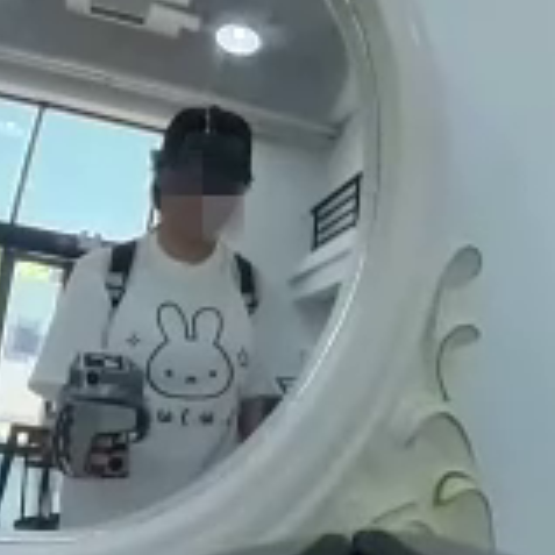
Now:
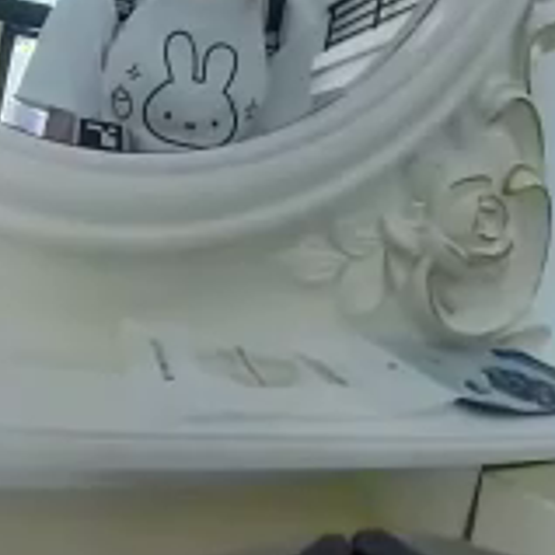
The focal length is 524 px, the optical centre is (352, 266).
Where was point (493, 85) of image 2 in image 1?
[406, 406]
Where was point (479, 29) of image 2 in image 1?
[380, 360]
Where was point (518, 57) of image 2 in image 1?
[429, 369]
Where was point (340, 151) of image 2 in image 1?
[249, 520]
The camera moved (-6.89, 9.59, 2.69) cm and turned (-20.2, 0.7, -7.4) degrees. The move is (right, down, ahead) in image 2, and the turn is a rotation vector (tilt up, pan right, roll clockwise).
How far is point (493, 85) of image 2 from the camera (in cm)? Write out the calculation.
Match in image 1: (406, 406)
Lens distortion: too large to triangulate
Estimated depth ≈ 34.1 cm
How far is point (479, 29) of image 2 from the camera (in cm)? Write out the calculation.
Match in image 1: (380, 360)
Lens distortion: too large to triangulate
Estimated depth ≈ 32.1 cm
